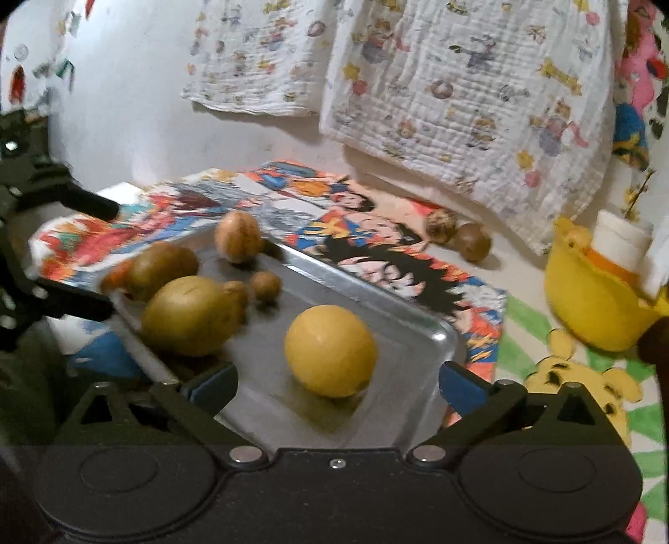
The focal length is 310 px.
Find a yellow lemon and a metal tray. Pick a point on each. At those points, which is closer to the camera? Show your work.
Yellow lemon: at (330, 350), depth: about 17.0 cm
Metal tray: at (443, 334), depth: about 26.0 cm
Depths: 17.0 < 26.0
Closer to the camera: yellow lemon
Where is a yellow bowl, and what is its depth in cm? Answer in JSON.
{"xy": [594, 301], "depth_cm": 25.7}
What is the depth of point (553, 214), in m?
0.373
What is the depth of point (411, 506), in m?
0.041
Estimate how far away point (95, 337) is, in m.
0.188
